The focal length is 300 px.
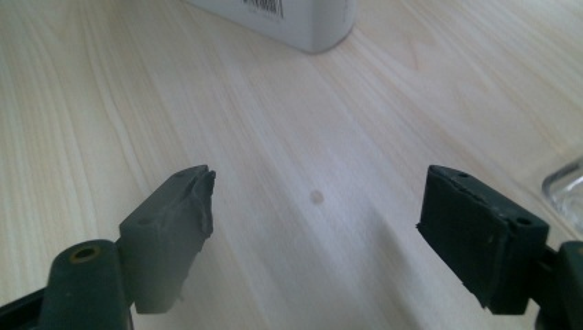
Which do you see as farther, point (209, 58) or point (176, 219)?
point (209, 58)

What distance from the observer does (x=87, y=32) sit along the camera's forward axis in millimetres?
183

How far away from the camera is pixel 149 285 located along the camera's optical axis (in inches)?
2.51

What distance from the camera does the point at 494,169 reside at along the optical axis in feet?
0.446

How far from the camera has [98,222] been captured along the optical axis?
0.427ft

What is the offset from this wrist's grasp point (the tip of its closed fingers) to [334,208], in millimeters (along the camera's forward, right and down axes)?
(18, 10, 12)

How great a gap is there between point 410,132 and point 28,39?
0.229 m

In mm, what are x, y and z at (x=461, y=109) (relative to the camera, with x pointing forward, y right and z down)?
(151, 86, -28)

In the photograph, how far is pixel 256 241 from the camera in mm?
125

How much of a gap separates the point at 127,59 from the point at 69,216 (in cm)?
9.3

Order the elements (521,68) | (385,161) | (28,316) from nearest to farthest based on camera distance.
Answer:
(28,316)
(385,161)
(521,68)

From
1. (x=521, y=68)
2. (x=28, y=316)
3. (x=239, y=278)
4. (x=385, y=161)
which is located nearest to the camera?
(x=28, y=316)

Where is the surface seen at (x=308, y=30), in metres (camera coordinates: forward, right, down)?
(0.156, 0.009, -0.070)

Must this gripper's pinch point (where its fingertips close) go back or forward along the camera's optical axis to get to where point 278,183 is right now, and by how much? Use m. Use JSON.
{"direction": "forward", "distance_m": 0.023}

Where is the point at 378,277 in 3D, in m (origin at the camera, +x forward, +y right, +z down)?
(0.118, 0.035, 0.044)

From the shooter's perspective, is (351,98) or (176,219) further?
(351,98)

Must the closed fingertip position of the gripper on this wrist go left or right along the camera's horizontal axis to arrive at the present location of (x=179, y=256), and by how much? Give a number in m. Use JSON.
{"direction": "left", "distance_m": 0.036}

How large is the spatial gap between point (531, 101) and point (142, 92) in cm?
20.4

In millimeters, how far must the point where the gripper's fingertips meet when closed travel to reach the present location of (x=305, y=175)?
25

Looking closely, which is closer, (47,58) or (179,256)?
(179,256)

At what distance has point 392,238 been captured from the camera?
124 mm

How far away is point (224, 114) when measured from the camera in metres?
0.153

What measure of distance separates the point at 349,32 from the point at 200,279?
0.154 meters

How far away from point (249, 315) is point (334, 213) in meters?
0.052

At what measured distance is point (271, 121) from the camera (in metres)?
0.150

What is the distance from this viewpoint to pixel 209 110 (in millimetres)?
154

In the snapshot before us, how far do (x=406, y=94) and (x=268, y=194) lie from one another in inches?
3.50
